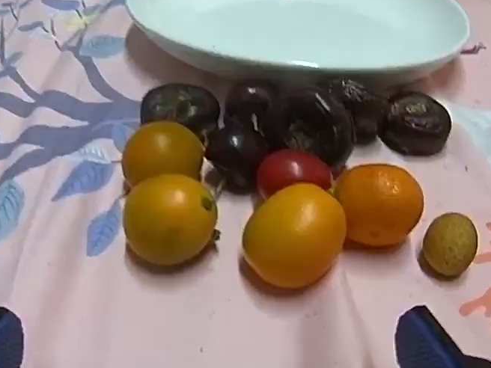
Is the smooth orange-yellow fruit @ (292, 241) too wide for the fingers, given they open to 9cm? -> No
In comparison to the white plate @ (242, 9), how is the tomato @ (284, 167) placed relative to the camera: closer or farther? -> Closer
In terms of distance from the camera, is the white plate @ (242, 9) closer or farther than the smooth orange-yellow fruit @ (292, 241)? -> Farther
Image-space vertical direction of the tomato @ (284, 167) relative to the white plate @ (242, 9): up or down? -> Down
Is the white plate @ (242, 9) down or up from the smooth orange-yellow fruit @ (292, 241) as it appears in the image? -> Up
